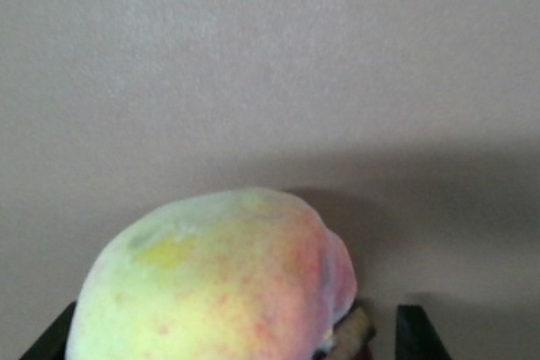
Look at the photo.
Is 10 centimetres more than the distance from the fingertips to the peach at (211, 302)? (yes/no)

Yes.

